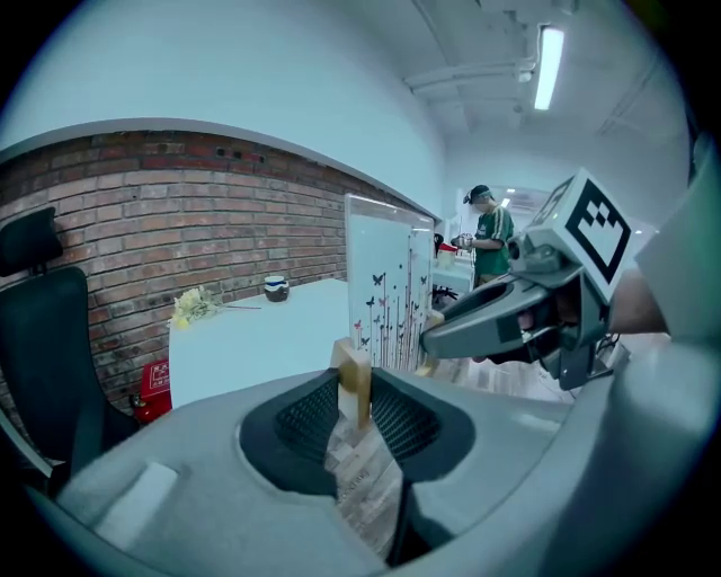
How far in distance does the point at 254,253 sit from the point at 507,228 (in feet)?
6.012

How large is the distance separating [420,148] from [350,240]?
90.85 inches

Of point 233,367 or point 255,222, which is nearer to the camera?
point 233,367

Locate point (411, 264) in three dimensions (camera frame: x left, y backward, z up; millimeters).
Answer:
(-39, -123, 16)

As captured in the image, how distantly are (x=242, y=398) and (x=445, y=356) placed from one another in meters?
0.125

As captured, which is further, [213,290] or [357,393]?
[213,290]

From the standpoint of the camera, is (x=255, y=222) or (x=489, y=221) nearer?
(x=255, y=222)

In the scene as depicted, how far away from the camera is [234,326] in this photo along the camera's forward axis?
1.402 ft

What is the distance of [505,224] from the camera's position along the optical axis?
44.76 inches

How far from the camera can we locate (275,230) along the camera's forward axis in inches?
30.52

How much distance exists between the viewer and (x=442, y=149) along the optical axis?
87.45 inches

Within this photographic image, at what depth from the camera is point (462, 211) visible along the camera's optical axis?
2.663 m

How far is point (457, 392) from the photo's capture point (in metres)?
0.068

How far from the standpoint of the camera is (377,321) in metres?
0.111

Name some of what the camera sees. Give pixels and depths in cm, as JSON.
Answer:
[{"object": "pale wooden block", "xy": [354, 379], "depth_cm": 10.1}]

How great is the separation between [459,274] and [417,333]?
1.470 m

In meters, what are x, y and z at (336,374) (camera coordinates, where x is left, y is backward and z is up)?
(0.015, -0.103, -0.058)

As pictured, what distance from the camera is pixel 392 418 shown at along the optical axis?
8.3 cm
